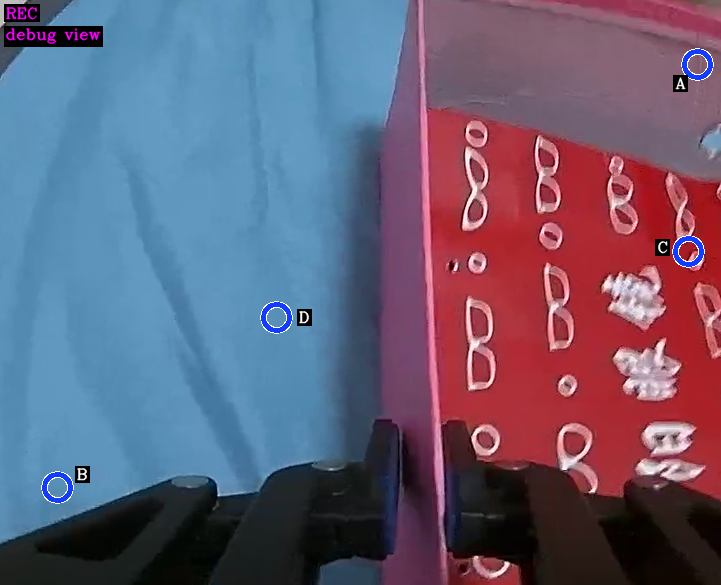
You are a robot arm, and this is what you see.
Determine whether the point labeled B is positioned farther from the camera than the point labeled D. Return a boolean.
False
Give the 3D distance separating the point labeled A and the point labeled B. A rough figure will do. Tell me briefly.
The point labeled A and the point labeled B are 32 centimetres apart.
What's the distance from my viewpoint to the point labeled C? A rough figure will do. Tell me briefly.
In this image, the depth of the point labeled C is roughly 26 centimetres.
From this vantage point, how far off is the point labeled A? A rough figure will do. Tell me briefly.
From the lens, the point labeled A is about 25 centimetres away.
